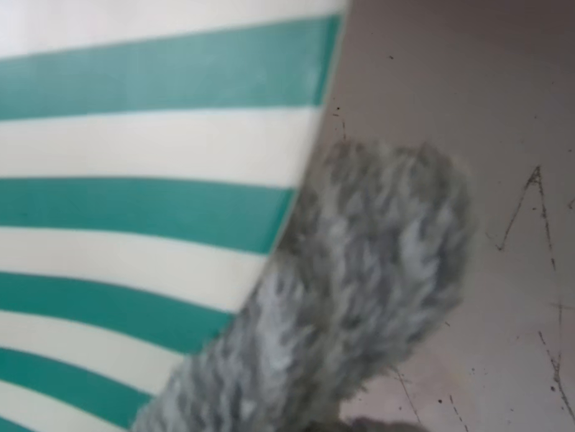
Operator: Can you tell me whether the surface at 133,81 or the surface at 500,427 is closer to the camera?
a. the surface at 133,81
b. the surface at 500,427
Robot: a
Operator: For the surface at 204,300 and the surface at 488,409, whose distance to the camera is larger?
a. the surface at 488,409
b. the surface at 204,300
Robot: a
Operator: Depth check: which is nearer the camera, the surface at 564,39 or the surface at 555,381?
a. the surface at 555,381
b. the surface at 564,39
Robot: a
Operator: Checking: how far is the surface at 63,105 from my camera right now?
a. 31 mm
b. 49 mm
c. 78 mm
Robot: b
